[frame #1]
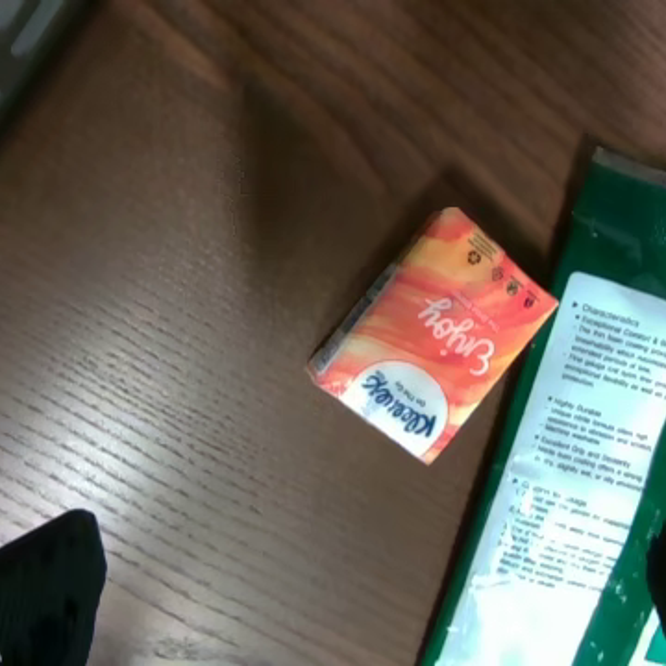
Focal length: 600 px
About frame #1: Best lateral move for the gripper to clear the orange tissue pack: left.
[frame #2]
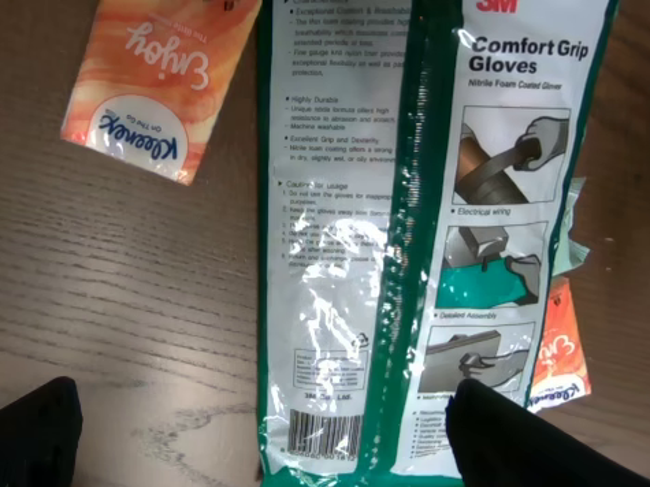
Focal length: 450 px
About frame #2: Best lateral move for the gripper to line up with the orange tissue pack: left.
